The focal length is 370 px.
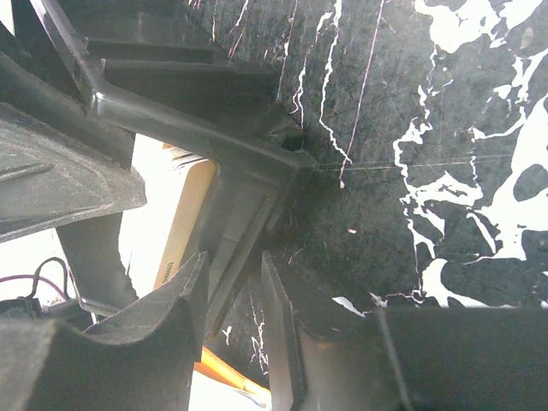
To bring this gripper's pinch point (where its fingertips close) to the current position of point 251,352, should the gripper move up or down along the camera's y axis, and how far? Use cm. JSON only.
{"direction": "down", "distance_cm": 6.3}

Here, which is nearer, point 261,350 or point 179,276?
point 179,276

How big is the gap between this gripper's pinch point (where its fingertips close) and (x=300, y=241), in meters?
0.031

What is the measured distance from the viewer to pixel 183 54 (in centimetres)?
14.6

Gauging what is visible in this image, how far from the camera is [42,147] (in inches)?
4.92

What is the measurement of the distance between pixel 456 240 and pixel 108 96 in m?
0.108

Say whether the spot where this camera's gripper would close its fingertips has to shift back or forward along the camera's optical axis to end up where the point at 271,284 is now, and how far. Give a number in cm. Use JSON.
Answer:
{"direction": "back", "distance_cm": 4.3}

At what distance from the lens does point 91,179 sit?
13.3 centimetres

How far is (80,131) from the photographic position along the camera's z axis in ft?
0.462

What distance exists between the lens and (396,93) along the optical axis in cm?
11.9

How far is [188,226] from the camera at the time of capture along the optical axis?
135 millimetres

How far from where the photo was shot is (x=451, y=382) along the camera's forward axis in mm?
31

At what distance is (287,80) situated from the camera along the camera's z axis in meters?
0.152

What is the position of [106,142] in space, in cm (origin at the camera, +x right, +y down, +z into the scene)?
(-6.7, -2.5, 14.2)

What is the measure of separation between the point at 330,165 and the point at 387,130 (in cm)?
2.7

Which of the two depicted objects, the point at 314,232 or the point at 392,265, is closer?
the point at 392,265

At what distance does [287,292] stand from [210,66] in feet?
0.304

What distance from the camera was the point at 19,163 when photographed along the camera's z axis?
12.7cm

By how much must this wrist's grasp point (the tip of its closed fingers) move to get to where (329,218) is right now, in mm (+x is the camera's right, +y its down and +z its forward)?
(37, -15, 0)

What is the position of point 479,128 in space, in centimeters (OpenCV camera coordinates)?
(5.4, -2.1, 10.3)

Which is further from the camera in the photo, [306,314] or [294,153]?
[294,153]

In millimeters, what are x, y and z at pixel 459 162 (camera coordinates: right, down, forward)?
(52, -12, 109)

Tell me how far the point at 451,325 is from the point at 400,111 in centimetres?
9.7

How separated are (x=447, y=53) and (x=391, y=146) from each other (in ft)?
0.099

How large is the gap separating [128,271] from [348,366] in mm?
141

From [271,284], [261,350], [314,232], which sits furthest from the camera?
[261,350]

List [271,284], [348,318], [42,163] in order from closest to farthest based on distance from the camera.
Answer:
1. [348,318]
2. [271,284]
3. [42,163]
